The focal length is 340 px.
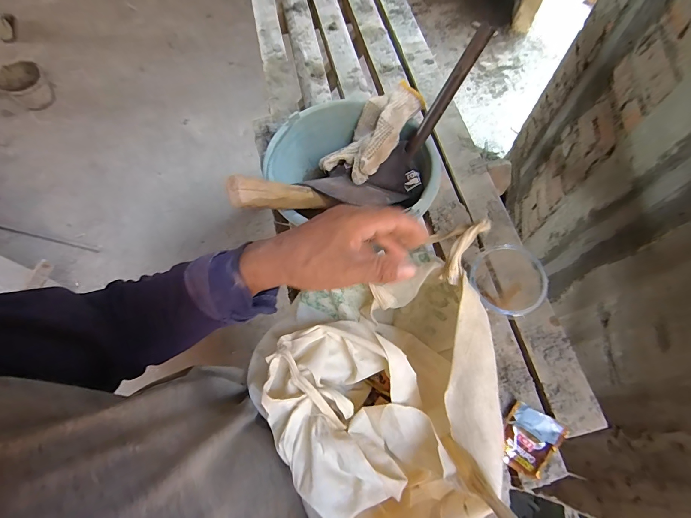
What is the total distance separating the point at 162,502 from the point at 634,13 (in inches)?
51.15

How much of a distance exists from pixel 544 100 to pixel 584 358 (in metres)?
1.044

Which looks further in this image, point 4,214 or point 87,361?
point 4,214

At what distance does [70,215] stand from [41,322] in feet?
5.782

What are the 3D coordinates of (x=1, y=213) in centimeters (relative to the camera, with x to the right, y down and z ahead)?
(-170.2, -22.6, 168.0)

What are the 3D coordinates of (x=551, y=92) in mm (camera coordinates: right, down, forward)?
(782, -629, 1283)

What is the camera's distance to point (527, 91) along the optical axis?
194.9 cm

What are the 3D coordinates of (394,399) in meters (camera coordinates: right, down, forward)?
(0.052, 0.150, 0.362)

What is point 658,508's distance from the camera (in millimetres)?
557

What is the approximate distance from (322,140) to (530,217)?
1028 mm

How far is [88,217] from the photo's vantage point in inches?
64.01

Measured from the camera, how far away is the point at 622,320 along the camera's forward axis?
2.289ft

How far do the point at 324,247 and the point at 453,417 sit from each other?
0.645ft

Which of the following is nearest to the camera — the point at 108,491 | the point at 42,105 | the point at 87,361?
the point at 108,491

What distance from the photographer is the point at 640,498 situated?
0.592 meters

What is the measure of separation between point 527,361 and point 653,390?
0.279m

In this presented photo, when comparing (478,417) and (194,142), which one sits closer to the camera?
(478,417)

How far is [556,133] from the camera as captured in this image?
3.773 feet

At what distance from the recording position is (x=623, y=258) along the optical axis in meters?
0.732

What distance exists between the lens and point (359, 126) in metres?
0.546

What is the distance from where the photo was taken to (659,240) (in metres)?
0.642

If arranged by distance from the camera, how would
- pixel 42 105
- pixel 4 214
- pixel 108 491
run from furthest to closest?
pixel 42 105 > pixel 4 214 > pixel 108 491

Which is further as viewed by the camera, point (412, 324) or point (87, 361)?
point (412, 324)
